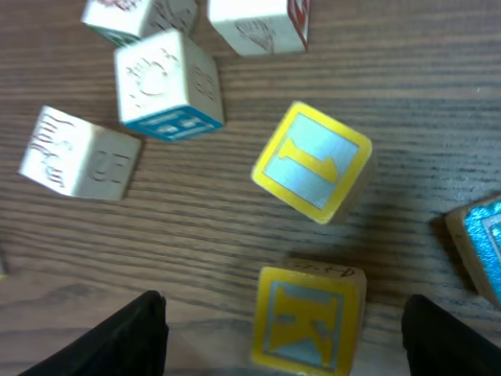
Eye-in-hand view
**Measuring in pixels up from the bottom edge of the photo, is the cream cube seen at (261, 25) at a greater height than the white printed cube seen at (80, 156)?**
yes

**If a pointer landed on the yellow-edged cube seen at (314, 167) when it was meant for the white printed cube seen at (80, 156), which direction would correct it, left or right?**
left

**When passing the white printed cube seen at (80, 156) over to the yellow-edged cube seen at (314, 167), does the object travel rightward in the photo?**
yes

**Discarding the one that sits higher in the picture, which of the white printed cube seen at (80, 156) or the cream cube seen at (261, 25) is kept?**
the white printed cube

